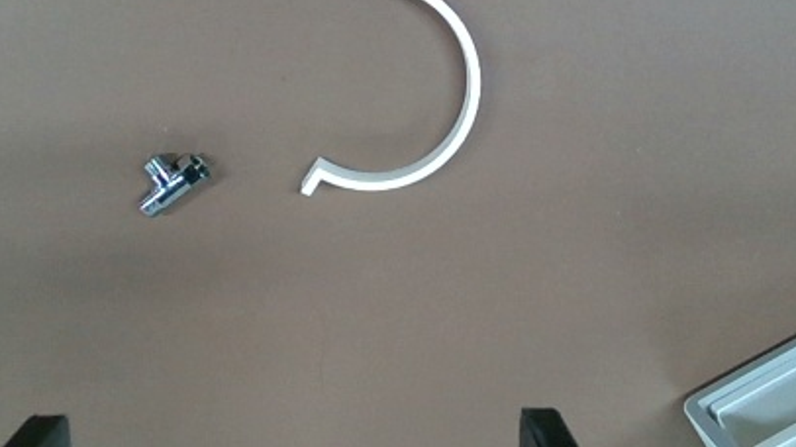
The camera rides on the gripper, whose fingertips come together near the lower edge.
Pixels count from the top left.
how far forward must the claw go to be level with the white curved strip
roughly 41.9 centimeters

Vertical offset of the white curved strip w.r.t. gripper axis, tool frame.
up 0.3 centimeters

